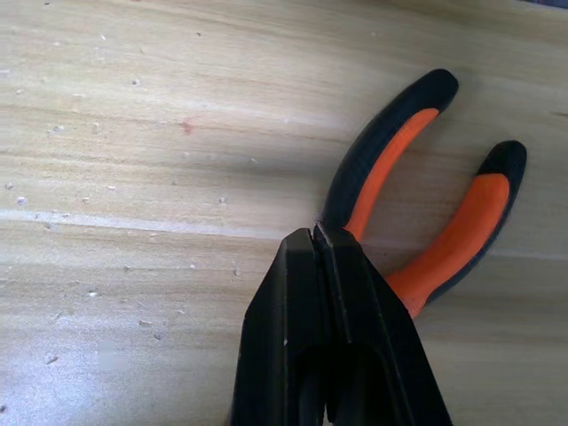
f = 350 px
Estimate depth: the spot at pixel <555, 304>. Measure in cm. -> 13.0 cm.
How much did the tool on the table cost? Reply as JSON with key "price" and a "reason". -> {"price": null, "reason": "The photo doesn't show what it cost."}
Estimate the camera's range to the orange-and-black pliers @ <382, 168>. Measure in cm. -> 11.9 cm.
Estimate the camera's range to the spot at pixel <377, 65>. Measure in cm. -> 12.5 cm.
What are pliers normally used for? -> Pliers are normally used for gripping, bending or cutting things such as wire.
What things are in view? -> A pair of pliers with orange and black handles lies on a light wooden surface, with the black jaws of a gripper in front.
